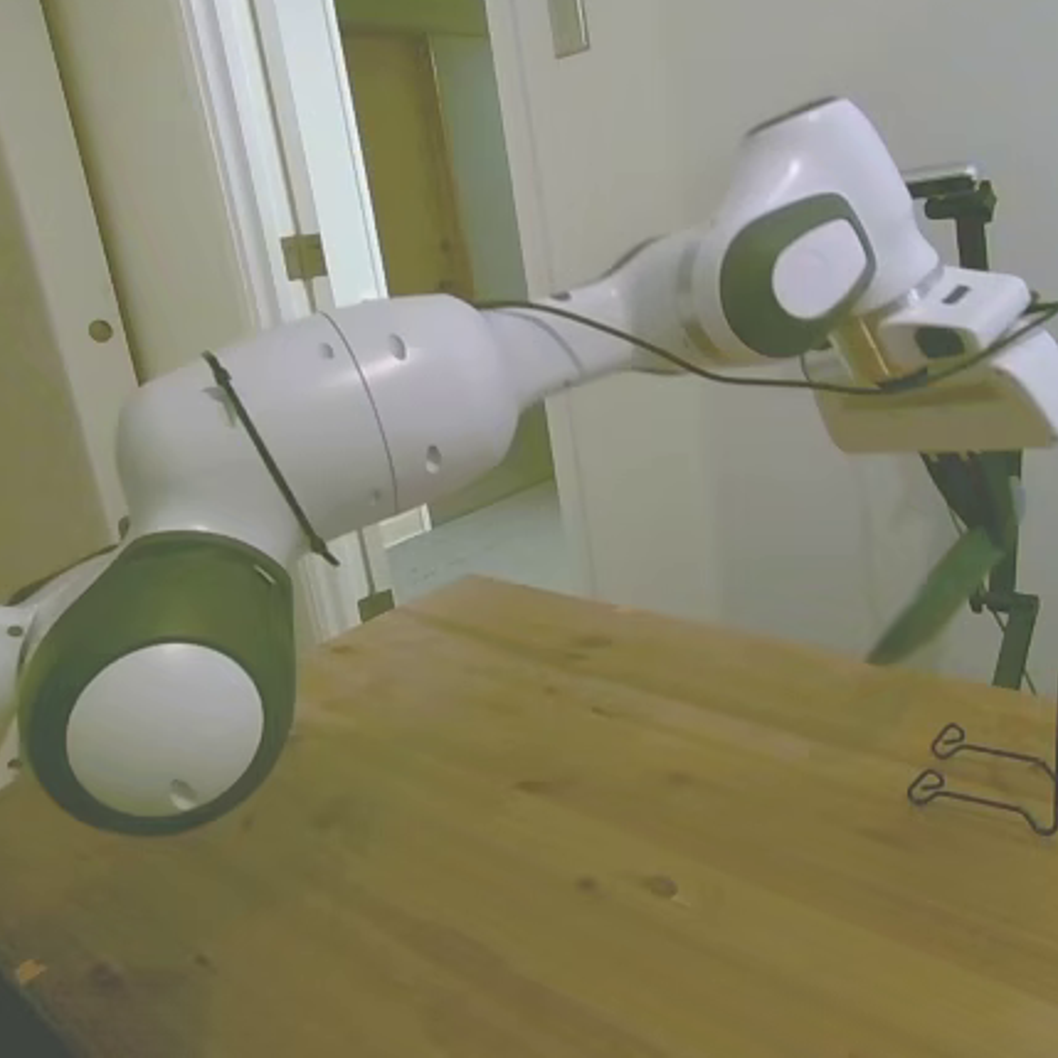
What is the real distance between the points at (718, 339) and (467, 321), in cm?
16.5
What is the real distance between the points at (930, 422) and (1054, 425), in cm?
8.8
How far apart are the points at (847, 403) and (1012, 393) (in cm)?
14.3
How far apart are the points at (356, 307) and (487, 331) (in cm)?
6.7
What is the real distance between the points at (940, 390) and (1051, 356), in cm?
7.3
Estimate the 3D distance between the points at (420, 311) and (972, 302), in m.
0.33
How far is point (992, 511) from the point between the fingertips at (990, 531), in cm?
2.2
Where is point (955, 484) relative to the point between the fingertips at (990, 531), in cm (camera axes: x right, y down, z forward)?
-3.3, -3.5, -2.2
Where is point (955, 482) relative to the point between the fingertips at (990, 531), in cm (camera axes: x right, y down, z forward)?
-3.4, -3.7, -2.4
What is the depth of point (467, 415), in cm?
46.8
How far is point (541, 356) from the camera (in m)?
0.61
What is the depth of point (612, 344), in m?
0.65
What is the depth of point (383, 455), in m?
0.46
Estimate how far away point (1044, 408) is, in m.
0.59
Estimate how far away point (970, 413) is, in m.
0.63
